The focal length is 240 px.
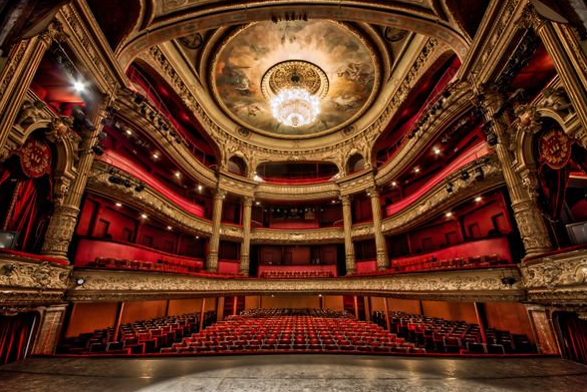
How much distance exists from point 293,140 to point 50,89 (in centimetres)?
1320

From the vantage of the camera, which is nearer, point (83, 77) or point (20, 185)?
point (20, 185)

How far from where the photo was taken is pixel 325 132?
16920 millimetres

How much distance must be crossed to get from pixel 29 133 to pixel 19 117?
0.33 m

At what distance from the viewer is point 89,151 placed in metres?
6.49

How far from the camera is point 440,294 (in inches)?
275

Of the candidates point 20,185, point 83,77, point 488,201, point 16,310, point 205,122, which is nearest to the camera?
point 16,310

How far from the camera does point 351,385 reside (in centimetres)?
269

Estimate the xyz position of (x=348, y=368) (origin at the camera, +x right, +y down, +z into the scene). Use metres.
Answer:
(0.75, 2.36, 3.31)

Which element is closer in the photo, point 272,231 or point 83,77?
point 83,77

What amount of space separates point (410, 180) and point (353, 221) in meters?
4.58

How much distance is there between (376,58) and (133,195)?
481 inches

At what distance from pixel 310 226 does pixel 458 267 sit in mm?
11646

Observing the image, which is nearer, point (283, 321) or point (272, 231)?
point (283, 321)

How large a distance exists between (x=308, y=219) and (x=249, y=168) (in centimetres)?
566

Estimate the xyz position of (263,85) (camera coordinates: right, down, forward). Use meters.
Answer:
(-1.66, -6.12, 13.35)

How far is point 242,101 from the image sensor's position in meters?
14.4

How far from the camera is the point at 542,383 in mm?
3001

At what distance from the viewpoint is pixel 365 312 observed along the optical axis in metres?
13.0

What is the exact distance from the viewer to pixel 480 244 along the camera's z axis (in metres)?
8.40

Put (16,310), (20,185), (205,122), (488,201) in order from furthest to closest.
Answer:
(205,122)
(488,201)
(20,185)
(16,310)

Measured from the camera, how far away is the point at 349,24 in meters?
10.5

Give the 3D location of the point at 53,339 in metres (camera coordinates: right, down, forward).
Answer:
(-5.18, 3.10, 5.20)
